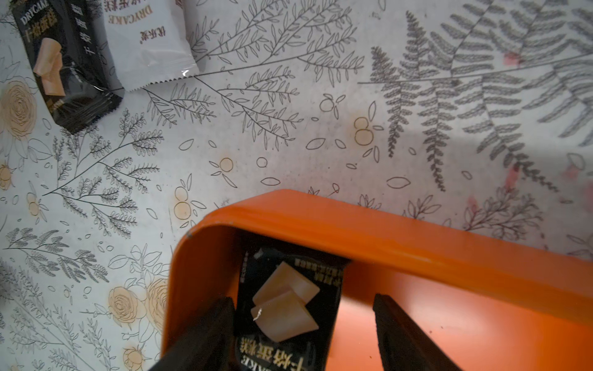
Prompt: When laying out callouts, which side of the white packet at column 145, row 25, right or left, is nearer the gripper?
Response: right

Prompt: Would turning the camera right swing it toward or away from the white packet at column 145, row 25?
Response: away from

